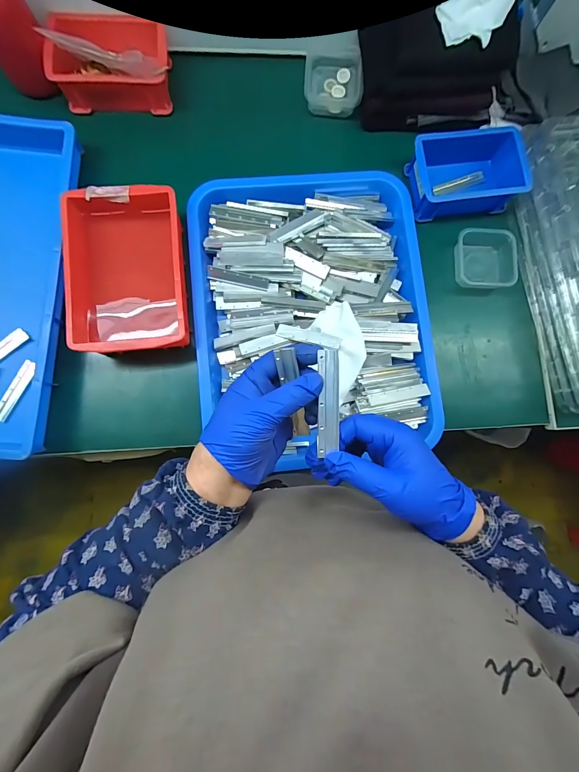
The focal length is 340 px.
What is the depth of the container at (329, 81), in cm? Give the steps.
Edges: (334, 55), (334, 117)
Actual size ≈ 9.0 cm
Size in the image = 117 - 55 = 62 px
Depth = focal length × actual size / size in the image = 340 × 9.0 / 62 = 49.4 cm
